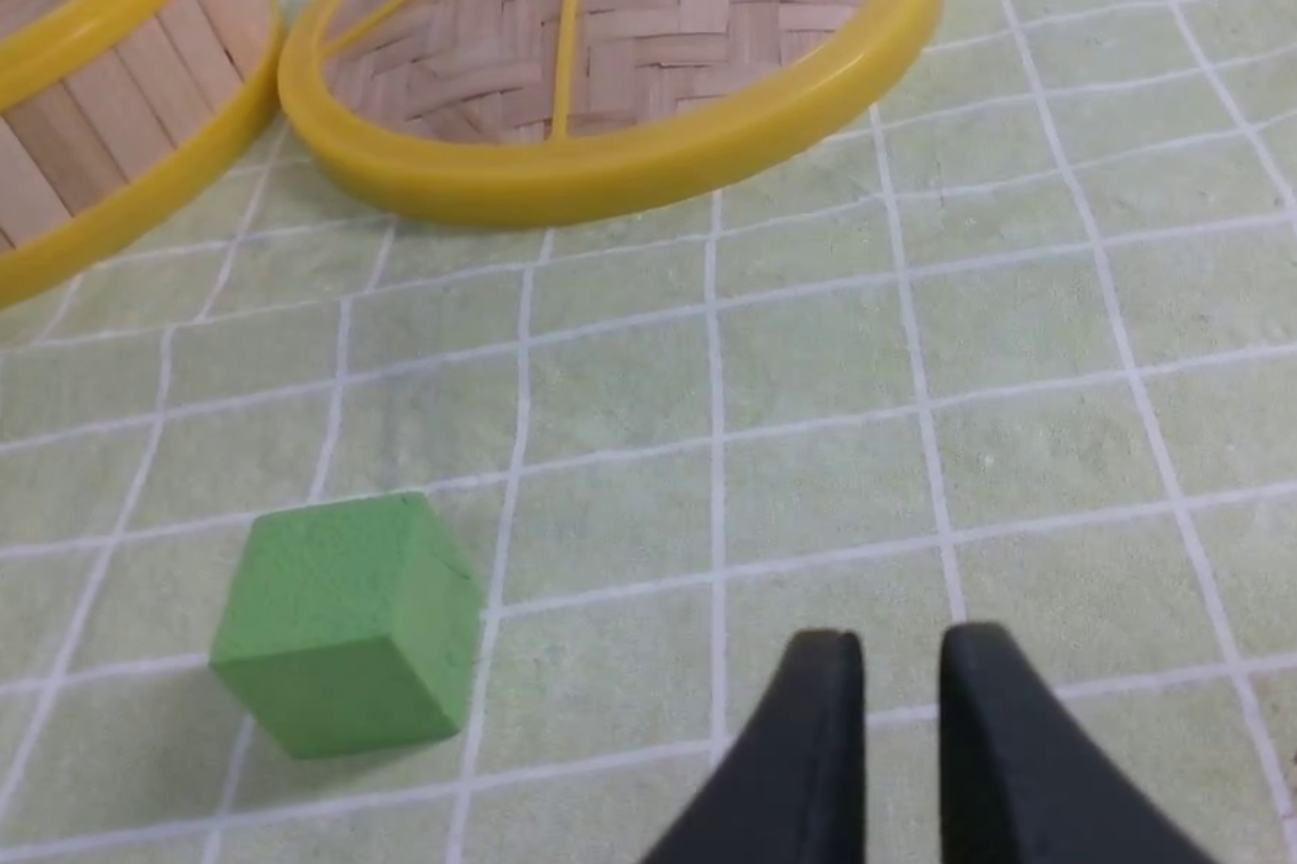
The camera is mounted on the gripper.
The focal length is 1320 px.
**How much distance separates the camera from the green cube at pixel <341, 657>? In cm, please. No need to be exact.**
24 cm

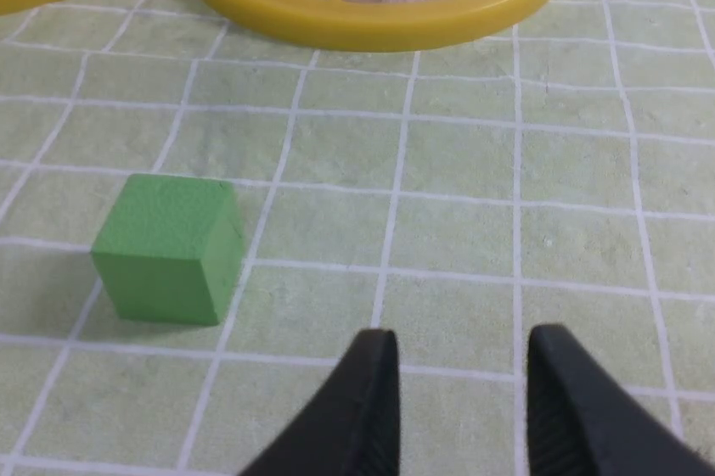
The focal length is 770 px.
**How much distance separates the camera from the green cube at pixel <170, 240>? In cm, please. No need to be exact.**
24 cm

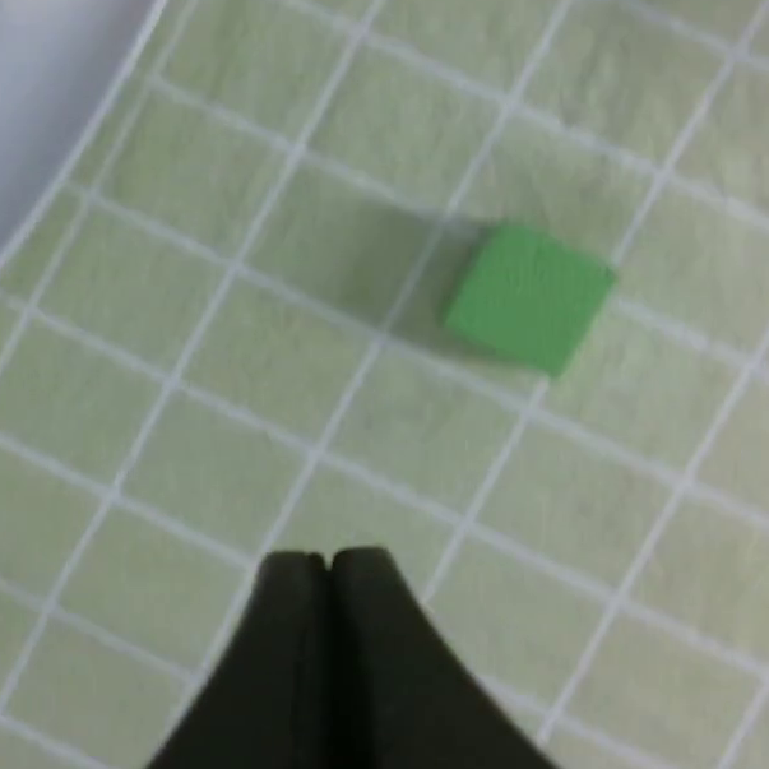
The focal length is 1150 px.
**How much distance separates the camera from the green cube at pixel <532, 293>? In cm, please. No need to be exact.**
31 cm

